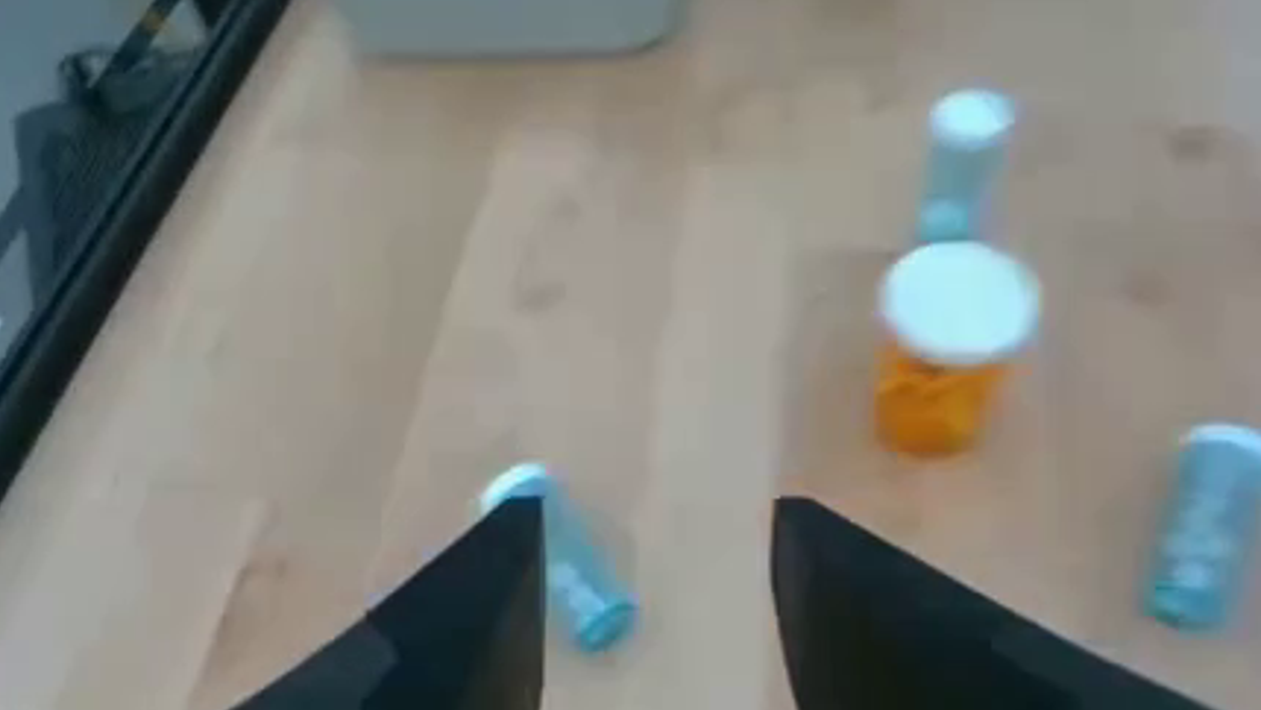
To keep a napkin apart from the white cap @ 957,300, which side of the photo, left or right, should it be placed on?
left
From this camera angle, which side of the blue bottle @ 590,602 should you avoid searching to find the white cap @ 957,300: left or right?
left
